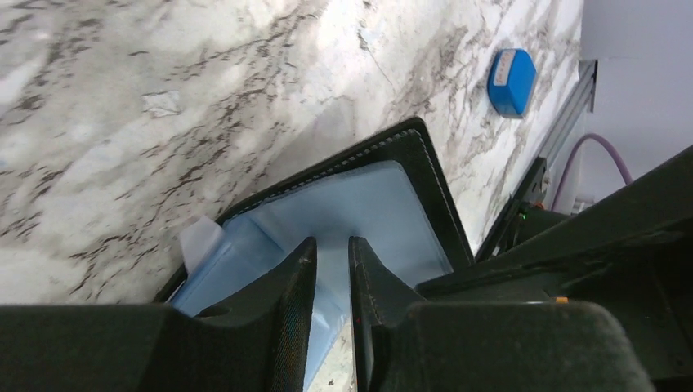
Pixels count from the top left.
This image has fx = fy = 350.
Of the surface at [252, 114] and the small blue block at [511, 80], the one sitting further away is the small blue block at [511, 80].
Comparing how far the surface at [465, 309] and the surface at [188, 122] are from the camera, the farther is the surface at [188, 122].
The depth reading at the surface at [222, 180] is 13 cm.
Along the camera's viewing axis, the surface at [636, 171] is 59 cm out.
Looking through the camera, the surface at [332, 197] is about 13 cm away.
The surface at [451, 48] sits 23 cm from the camera.
